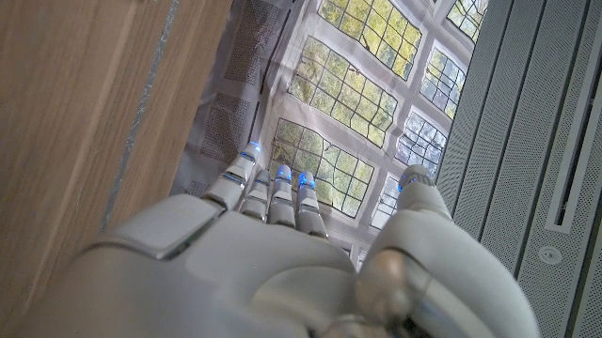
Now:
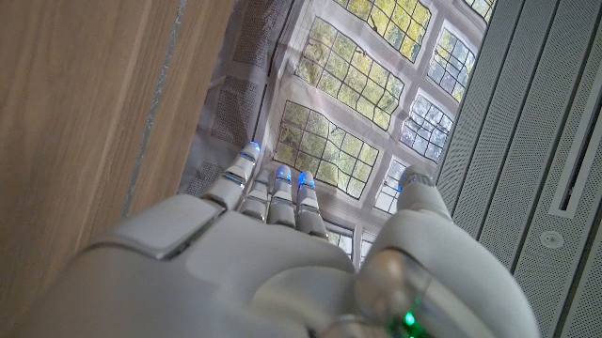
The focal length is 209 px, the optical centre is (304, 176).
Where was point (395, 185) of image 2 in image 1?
[392, 203]
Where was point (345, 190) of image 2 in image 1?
[340, 208]
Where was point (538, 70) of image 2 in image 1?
[524, 88]
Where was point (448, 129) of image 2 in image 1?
[442, 145]
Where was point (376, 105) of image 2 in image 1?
[370, 122]
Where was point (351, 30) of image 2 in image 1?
[344, 49]
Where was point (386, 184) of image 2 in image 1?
[382, 202]
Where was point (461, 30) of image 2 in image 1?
[451, 50]
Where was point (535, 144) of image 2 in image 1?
[526, 158]
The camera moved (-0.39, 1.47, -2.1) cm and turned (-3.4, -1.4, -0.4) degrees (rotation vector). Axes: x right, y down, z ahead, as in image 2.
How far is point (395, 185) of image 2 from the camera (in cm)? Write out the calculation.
Match in image 1: (392, 203)
Lens distortion: small
Corrected for the turn = (392, 203) rotated by (3.4, 1.4, 0.4) degrees = (397, 191)
Disparity in y = 191 − 185 = 6 px, too small to triangulate
Estimated depth ≈ 72.9 cm
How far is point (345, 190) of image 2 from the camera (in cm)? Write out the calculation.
Match in image 1: (340, 208)
Lens distortion: small
Corrected for the turn = (340, 208) rotated by (3.4, 1.4, 0.4) degrees = (345, 196)
Disparity in y = 196 − 190 = 6 px, too small to triangulate
Estimated depth ≈ 65.3 cm
